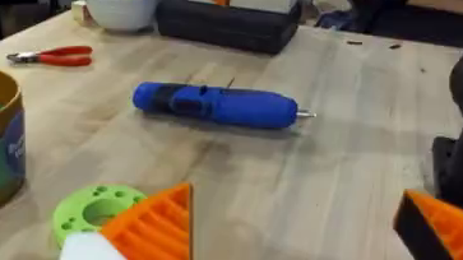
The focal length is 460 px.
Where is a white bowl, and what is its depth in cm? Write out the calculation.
Location: (121, 14)
Edge pixels: (87, 5), (156, 5)
Apparent size = 156 − 87 = 69 px
True size ≈ 12.2 cm
Depth = focal length × true size / apparent size = 460 × 12.2 / 69 = 81.3 cm
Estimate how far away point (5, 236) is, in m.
0.411
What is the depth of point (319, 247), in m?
0.412
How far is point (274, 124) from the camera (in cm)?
55.9
